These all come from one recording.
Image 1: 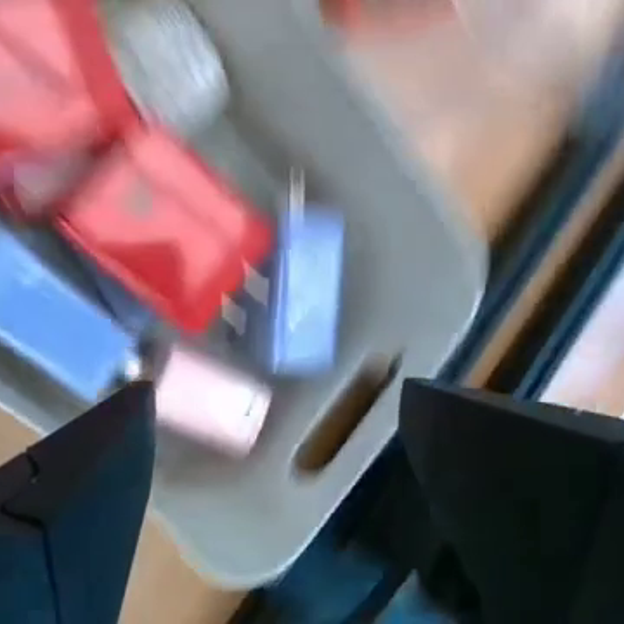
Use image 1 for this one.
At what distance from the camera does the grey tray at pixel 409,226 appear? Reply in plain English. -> It's about 20.1 cm away.
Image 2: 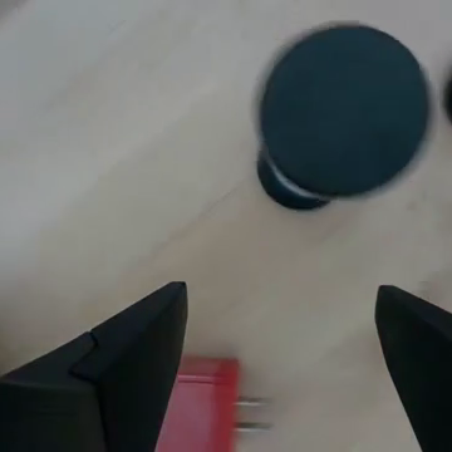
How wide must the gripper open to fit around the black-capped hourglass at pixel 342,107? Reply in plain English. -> My estimate is 4.5 cm.
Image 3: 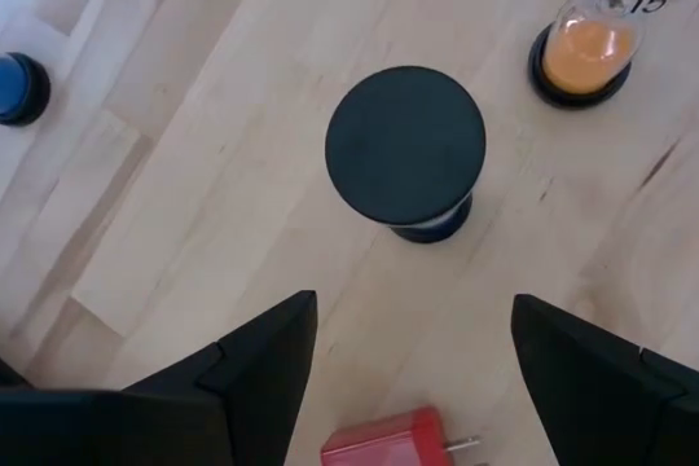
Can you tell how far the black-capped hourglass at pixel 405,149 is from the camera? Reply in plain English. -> The camera is 11.9 cm from the black-capped hourglass at pixel 405,149.
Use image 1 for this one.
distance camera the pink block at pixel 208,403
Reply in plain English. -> Approximately 19.5 cm.
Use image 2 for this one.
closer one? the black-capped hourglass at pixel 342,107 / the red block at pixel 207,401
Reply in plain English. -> The black-capped hourglass is closest.
